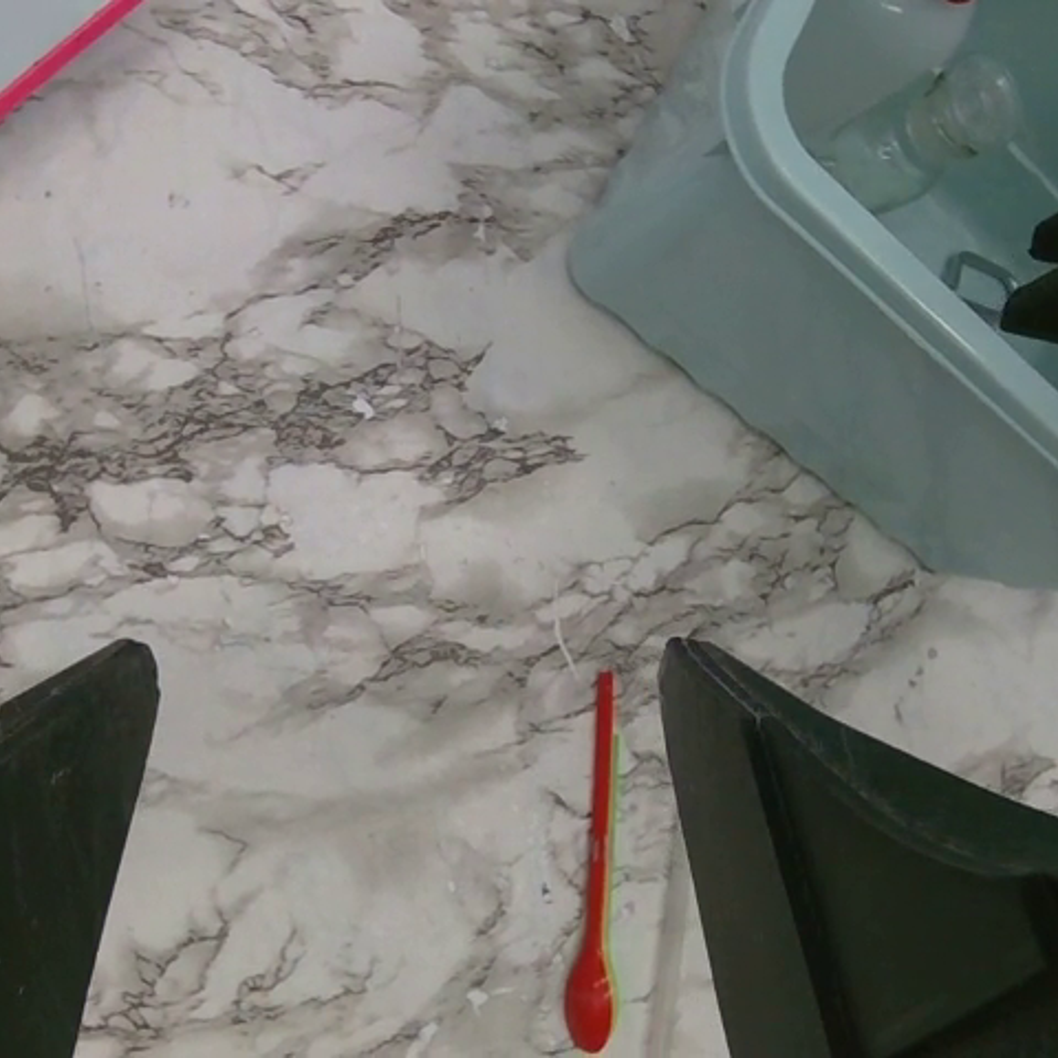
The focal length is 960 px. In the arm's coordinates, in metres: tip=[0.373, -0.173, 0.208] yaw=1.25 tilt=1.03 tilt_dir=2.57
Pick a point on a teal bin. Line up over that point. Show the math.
Teal bin: at (1050, 468)
Spot straight below the gripper: (210, 651)
Error right in the picture ≈ 0.240 m
Error up in the picture ≈ 0.058 m
Picture right, in the arm's axes = (cos(yaw), sin(yaw)) = (cos(1.25), sin(1.25)) = (0.315, 0.949)
Picture up, in the arm's axes = (-sin(yaw), cos(yaw)) = (-0.949, 0.315)
Move = error right × picture right + error up × picture up = 0.240 × (0.315, 0.949) + 0.058 × (-0.949, 0.315) = (0.021, 0.246) m
Goal = tip + move = (0.373, -0.173) + (0.021, 0.246) = (0.394, 0.073) m
Length of the move = √(0.021² + 0.246²) = 0.247 m
Lined up before the move (within 0.02 m)? 0.247 ≥ 0.02, so no
